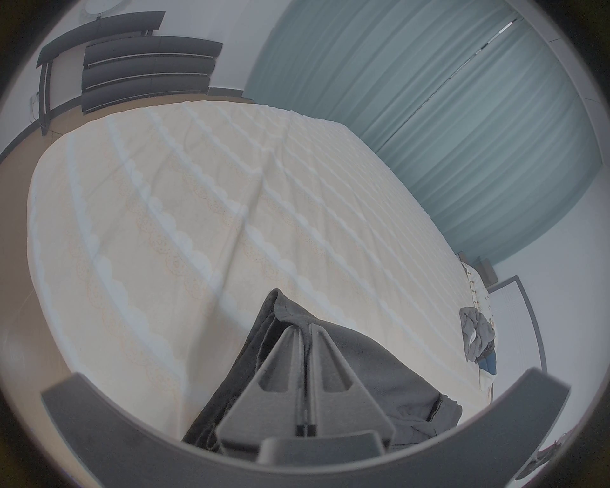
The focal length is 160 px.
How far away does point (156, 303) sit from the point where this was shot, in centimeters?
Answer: About 10.5 centimeters.
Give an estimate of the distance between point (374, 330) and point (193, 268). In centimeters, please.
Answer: About 25.1 centimeters.
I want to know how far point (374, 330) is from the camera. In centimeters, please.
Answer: About 21.9 centimeters.
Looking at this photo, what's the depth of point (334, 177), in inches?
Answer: About 15.7 inches.
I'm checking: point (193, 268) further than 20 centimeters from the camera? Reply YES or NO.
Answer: NO.
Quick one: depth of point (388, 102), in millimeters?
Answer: About 977 millimeters.
